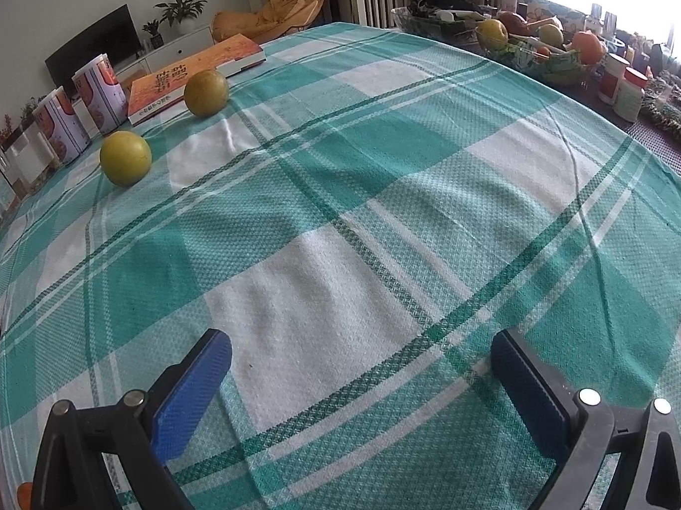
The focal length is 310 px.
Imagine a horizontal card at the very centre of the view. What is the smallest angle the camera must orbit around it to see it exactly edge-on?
53°.
